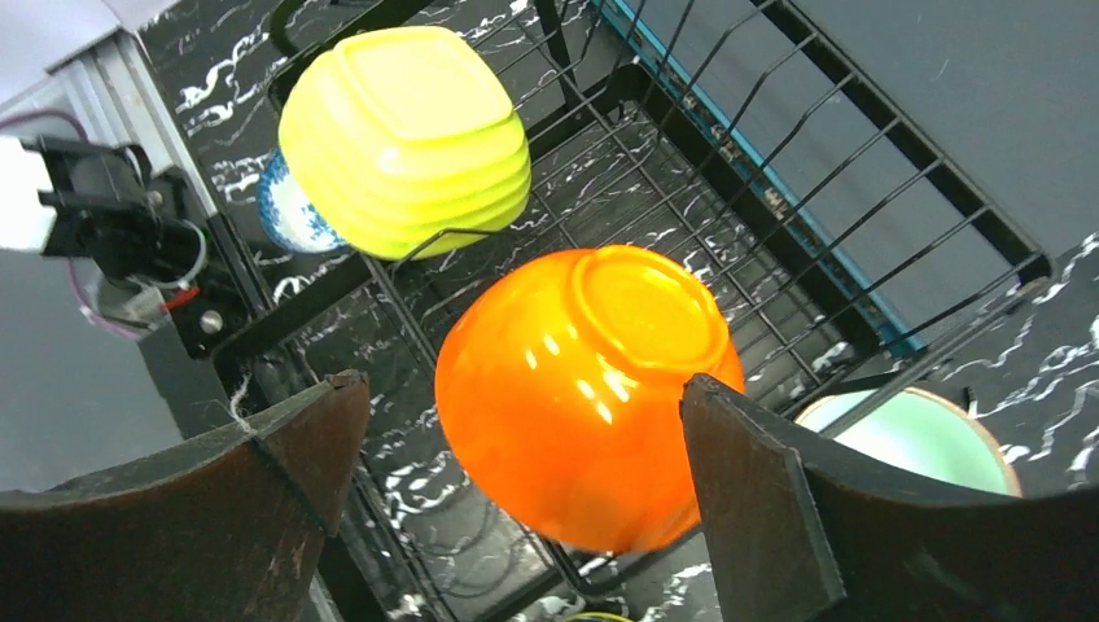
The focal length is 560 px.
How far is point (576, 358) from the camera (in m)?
0.163
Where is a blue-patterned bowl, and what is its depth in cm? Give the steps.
Location: (296, 227)
Edges: (261, 175), (317, 253)
Size in the image = √((317 - 261)² + (253 - 175)²) = 96 px
True size ≈ 8.1 cm
Distance = focal length · true size / size in the image = 560 · 8.1 / 96 = 47.2 cm
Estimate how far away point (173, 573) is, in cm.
7.2
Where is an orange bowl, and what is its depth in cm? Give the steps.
Location: (578, 346)
Edges: (537, 530), (634, 247)
Size in the image = √((634 - 537)² + (530 - 247)²) = 299 px
True size ≈ 9.6 cm
Distance = focal length · true size / size in the image = 560 · 9.6 / 299 = 18.0 cm
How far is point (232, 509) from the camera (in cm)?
8.5
